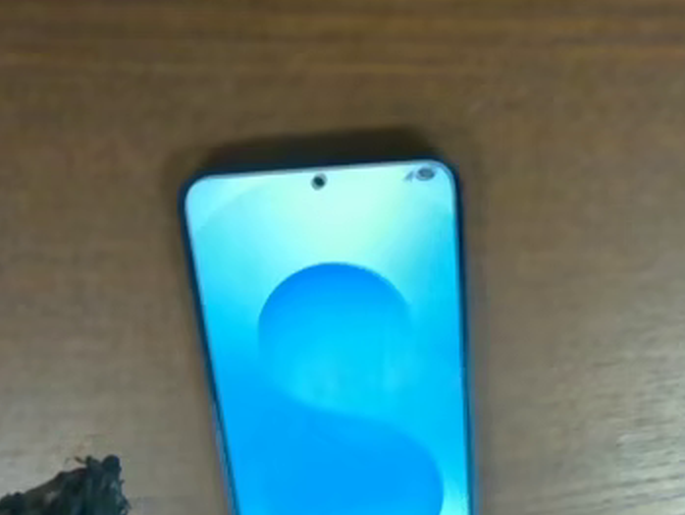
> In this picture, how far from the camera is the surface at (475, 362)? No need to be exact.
20 centimetres or so.
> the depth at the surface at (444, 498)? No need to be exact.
It's roughly 20 centimetres from the lens.
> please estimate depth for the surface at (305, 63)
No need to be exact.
Maybe 18 centimetres.
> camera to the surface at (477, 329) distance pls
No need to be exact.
That's 19 centimetres.
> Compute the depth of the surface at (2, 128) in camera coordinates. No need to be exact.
That's 19 centimetres.
